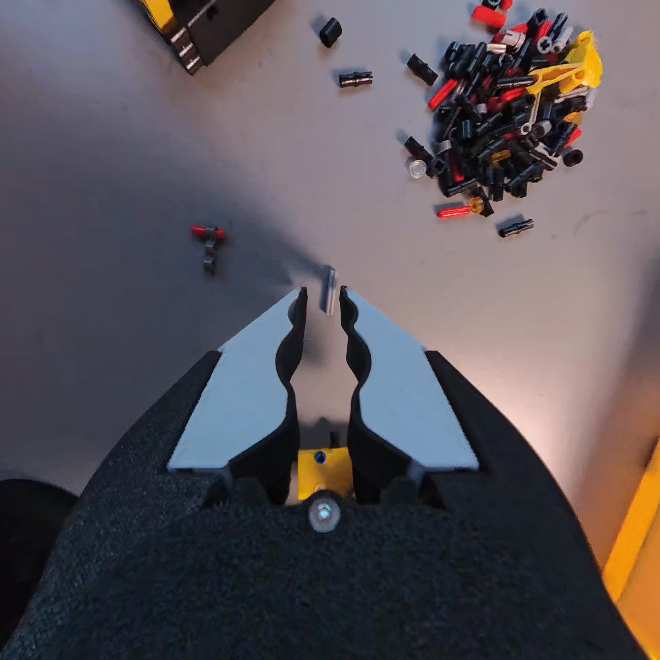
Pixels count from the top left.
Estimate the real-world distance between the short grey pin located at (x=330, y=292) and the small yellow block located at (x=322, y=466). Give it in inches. 3.6
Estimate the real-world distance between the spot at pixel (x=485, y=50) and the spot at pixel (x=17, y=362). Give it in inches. 11.2
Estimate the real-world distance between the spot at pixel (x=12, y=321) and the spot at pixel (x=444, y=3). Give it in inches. 10.6
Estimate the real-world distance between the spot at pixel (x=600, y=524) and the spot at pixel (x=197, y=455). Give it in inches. 10.2
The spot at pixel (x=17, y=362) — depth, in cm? 15.8
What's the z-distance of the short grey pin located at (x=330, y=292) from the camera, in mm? 160
